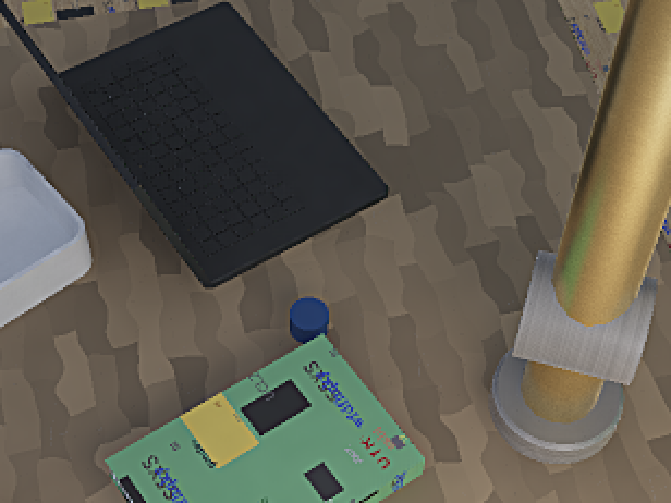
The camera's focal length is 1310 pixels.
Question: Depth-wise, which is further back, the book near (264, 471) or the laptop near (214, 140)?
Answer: the laptop

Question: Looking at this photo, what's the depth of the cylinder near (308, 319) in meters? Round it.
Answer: 1.2m

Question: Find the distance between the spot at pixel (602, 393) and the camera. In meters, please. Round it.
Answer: 1.2m

